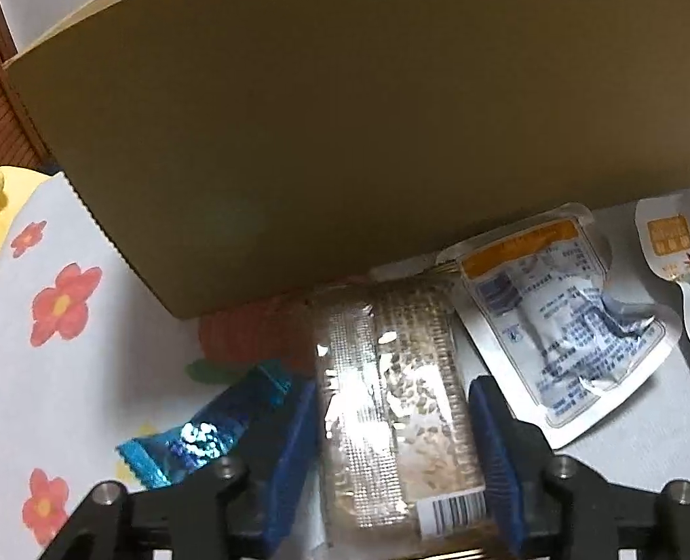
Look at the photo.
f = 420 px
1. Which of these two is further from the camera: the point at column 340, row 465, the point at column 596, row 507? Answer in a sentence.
Seen from the camera, of the point at column 340, row 465 and the point at column 596, row 507 the further one is the point at column 340, row 465.
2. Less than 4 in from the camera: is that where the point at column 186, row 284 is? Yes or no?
No
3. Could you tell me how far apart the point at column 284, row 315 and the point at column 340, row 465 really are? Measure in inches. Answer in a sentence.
The segment joining the point at column 284, row 315 and the point at column 340, row 465 has a length of 2.9 in.
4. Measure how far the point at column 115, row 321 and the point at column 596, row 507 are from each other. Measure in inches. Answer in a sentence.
The actual distance between the point at column 115, row 321 and the point at column 596, row 507 is close to 7.6 in.
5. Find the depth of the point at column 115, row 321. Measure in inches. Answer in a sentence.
The depth of the point at column 115, row 321 is 6.8 in.
